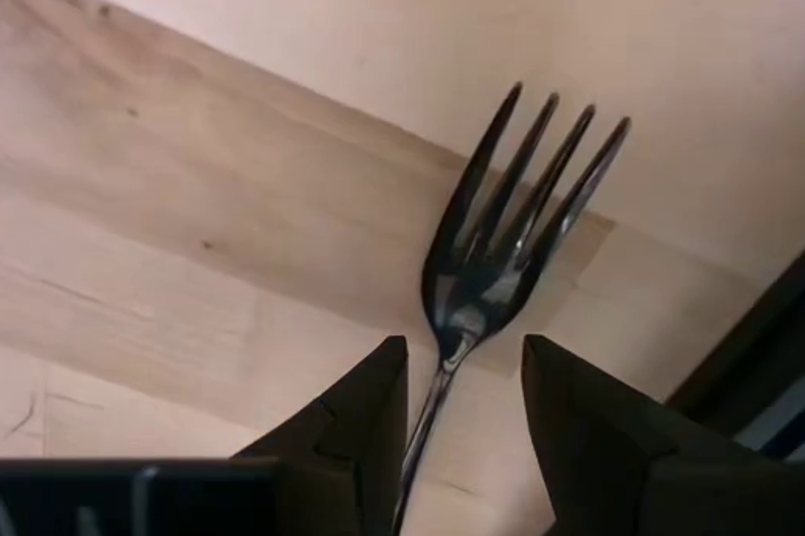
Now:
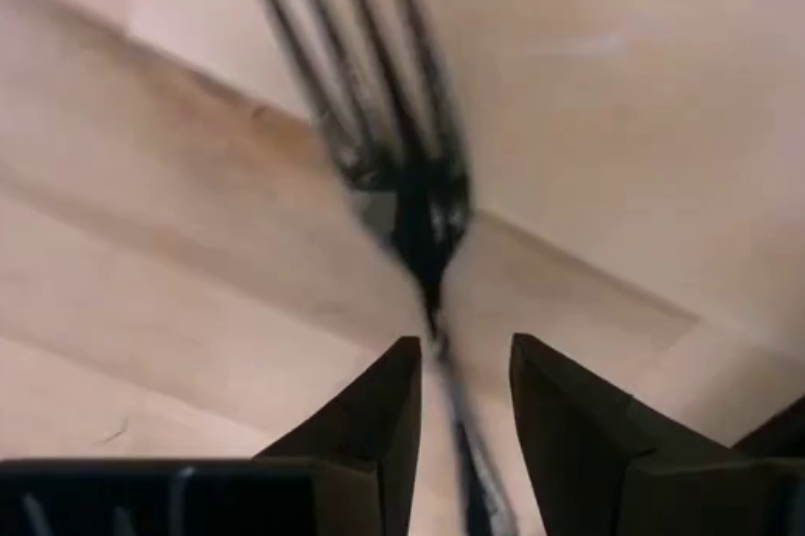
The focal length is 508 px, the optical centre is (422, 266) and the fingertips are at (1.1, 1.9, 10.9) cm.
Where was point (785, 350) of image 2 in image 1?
[717, 254]
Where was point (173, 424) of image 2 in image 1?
[80, 400]
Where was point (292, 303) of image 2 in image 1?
[177, 240]
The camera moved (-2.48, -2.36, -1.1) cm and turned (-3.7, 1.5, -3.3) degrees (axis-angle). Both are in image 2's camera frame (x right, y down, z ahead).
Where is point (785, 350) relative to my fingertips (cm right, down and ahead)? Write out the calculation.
In image 1: (717, 254)
Lens distortion: small
Corrected for the turn = (717, 254) rotated by (3.7, -1.5, 3.3) degrees = (701, 238)
Parallax in y = 238 - 350 = -112 px
Pixels from centre = 238 - 266 = -28 px
Depth = (focal length × move down - pixels from centre × move ahead) / parallax = (508 × (-2.36) - (-28) × (-1.1)) / (-112) = (-1198.88 - 30.8) / (-112) = -1229.68 / (-112) = 11.0 cm
Right of the camera = (x - centre x) × depth / focal length = (785 - 422) × 11.0 / 508 = 7.9 cm
Down from the camera = (y - centre y) × depth / focal length = (350 - 266) × 11.0 / 508 = 1.8 cm
Offset = (right, down, depth) - fingertips = (7.9, 1.8, 11.0) - (1.1, 1.9, 10.9) = (6.8, -0.1, 0.1) cm
Is that point where the fingertips would close? no
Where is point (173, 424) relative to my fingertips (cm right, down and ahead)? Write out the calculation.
In image 1: (80, 400)
Lens distortion: small
Corrected for the turn = (80, 400) rotated by (3.7, -1.5, 3.3) degrees = (59, 347)
Parallax in x = 59 - 173 = -114 px
Pixels from centre = 59 - 422 = -363 px
Depth = (focal length × move right - pixels from centre × move ahead) / parallax = (508 × (-2.48) - (-363) × (-1.1)) / (-114) = (-1259.84 - 399.3) / (-114) = -1659.14 / (-114) = 14.6 cm
Right of the camera = (x - centre x) × depth / focal length = (173 - 422) × 14.6 / 508 = -7.2 cm
Down from the camera = (y - centre y) × depth / focal length = (424 - 266) × 14.6 / 508 = 4.5 cm
Offset = (right, down, depth) - fingertips = (-7.2, 4.5, 14.6) - (1.1, 1.9, 10.9) = (-8.3, 2.6, 3.7) cm
Is that point where the fingertips would close? no
